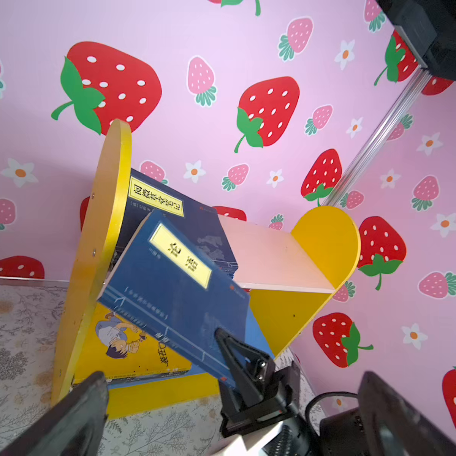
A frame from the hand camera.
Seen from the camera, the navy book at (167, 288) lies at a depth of 26.8 cm.
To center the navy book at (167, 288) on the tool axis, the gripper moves 6.8 cm to the left and 7.6 cm down.
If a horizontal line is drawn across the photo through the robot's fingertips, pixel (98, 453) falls below it.
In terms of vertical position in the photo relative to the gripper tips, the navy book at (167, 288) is further up.
